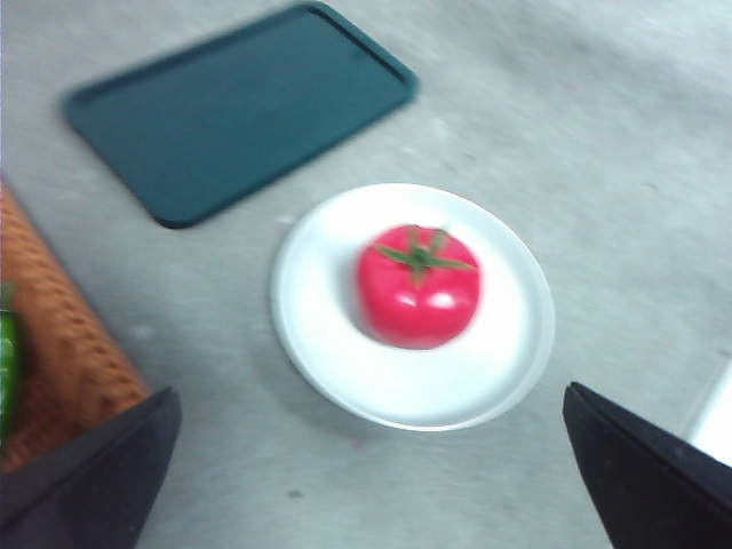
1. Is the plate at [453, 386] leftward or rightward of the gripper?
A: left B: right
B
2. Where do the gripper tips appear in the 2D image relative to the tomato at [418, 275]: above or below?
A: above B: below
B
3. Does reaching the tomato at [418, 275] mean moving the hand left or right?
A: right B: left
A
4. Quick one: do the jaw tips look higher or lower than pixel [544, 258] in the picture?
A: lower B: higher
A
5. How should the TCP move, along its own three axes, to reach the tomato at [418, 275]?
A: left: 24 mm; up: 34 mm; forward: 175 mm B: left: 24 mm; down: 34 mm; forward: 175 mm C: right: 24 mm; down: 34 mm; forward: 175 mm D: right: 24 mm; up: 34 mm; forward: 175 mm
C
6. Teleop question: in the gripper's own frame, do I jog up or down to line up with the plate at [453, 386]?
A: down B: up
A
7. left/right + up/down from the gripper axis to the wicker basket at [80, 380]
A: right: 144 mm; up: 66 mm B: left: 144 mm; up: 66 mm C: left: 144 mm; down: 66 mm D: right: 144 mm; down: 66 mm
C
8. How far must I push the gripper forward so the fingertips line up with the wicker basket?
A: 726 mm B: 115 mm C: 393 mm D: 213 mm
B
